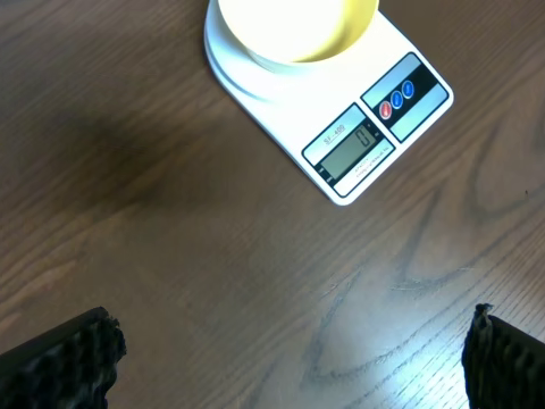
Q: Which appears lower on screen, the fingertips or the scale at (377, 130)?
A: In the photo, the fingertips appear lower than the scale at (377, 130).
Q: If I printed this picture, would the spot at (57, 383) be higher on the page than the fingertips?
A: No.
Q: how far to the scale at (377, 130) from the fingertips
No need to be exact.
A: 0.26 m, roughly.
